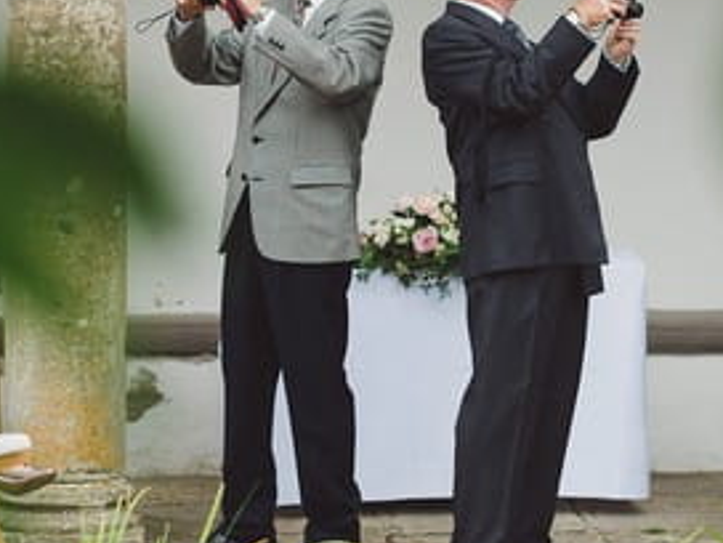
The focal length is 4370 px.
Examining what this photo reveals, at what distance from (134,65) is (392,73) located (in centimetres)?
1442

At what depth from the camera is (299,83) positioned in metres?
10.5

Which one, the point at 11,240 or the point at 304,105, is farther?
the point at 304,105

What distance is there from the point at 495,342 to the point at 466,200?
0.34 metres

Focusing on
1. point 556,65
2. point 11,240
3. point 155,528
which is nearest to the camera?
point 11,240

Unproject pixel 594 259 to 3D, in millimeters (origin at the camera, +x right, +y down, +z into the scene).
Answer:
(542, -28, 10225)

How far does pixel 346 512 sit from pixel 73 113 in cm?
982

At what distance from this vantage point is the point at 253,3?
952 cm

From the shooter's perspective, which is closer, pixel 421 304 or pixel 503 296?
pixel 503 296

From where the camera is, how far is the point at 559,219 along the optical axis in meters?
10.2

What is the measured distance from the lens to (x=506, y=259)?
10205 millimetres

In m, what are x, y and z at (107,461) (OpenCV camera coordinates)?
(-0.59, 0.44, 10.21)

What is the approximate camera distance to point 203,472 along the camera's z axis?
1517 centimetres

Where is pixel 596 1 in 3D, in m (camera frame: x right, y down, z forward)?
(0.51, -0.58, 9.41)

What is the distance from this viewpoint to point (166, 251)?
120 centimetres

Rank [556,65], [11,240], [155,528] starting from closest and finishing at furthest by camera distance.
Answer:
[11,240] < [556,65] < [155,528]

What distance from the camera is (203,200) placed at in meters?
1.24

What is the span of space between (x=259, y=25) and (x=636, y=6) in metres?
0.99

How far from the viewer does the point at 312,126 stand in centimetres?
1051

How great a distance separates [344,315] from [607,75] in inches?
42.7

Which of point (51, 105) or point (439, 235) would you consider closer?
point (51, 105)

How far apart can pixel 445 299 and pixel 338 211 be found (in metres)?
2.75

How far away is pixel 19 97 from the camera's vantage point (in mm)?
1196
